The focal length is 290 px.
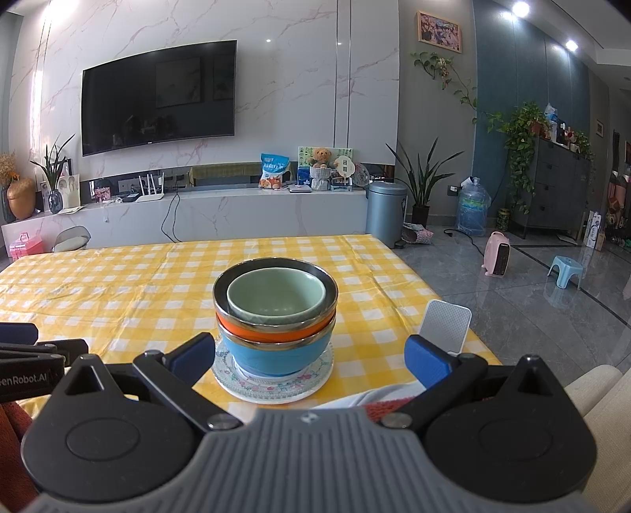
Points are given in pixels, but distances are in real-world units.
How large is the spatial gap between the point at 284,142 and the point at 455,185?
1451mm

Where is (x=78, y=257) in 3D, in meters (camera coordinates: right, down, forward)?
(-0.633, -0.023, 0.625)

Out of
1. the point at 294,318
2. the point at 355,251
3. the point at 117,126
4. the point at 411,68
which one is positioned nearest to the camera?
the point at 294,318

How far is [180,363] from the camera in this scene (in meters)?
0.096

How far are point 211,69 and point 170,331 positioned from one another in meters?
1.865

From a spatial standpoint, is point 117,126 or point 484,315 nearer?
point 484,315

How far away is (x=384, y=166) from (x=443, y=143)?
0.572 metres

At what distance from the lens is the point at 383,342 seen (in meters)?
0.387

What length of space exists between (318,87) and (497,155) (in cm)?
166.7

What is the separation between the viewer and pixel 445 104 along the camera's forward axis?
193.8 cm

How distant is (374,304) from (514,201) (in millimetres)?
2556

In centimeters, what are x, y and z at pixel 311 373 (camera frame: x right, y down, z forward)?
(0.1, 11.8, 31.0)

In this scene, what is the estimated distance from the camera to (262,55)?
5.347 ft

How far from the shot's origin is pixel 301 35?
1.598m

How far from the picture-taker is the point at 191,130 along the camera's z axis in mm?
1719

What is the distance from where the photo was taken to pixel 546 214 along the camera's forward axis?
2126 millimetres

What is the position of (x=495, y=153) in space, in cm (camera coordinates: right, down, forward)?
(163.9, -99.8, 212.7)

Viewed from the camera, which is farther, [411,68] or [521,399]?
[411,68]

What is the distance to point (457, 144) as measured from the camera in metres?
2.089

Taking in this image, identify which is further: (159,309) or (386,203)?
(386,203)

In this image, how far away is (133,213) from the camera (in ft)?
5.597

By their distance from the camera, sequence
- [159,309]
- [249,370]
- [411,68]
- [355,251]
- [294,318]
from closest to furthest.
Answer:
[294,318] < [249,370] < [159,309] < [355,251] < [411,68]

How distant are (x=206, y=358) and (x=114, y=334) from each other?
361 millimetres
